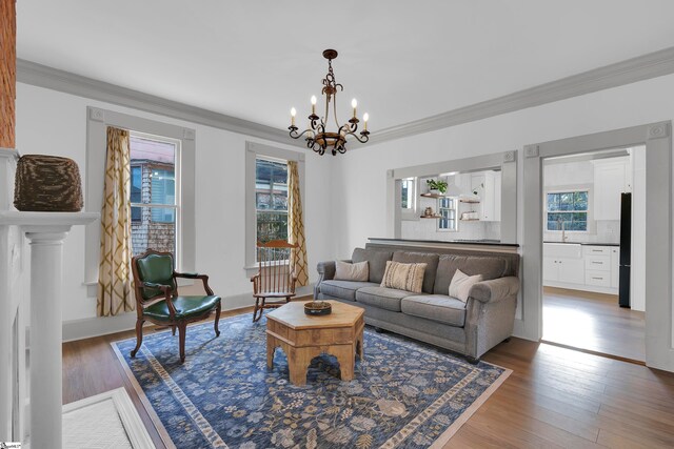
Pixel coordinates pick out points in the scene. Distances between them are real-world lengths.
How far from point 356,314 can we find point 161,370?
1751 mm

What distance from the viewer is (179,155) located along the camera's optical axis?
4.31m

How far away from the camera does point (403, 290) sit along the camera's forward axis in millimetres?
3900

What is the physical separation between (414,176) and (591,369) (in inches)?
120

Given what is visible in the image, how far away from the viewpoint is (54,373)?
1.10 metres

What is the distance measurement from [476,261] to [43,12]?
4493 mm

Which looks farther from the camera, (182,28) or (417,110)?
(417,110)

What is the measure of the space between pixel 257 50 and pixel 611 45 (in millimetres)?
3041

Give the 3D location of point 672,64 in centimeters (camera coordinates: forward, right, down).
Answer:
(281, 294, -141)

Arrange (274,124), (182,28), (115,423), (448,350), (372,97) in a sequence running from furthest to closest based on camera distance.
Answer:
1. (274,124)
2. (372,97)
3. (448,350)
4. (182,28)
5. (115,423)

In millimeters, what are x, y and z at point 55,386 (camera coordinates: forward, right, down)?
(1110, -976, 562)

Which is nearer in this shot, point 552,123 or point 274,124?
point 552,123

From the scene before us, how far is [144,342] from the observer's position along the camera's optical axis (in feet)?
11.2

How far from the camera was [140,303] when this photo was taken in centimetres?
311

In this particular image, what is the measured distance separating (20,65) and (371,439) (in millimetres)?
4455

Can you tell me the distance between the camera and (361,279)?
457cm

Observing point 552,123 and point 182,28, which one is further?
point 552,123

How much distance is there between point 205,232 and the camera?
176 inches

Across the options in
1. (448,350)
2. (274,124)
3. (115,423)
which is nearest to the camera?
(115,423)

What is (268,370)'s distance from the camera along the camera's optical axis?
2.77 meters

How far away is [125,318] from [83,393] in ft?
5.03

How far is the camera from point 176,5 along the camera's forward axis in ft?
7.45

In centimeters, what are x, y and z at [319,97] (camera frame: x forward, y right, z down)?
(382, -21, -152)
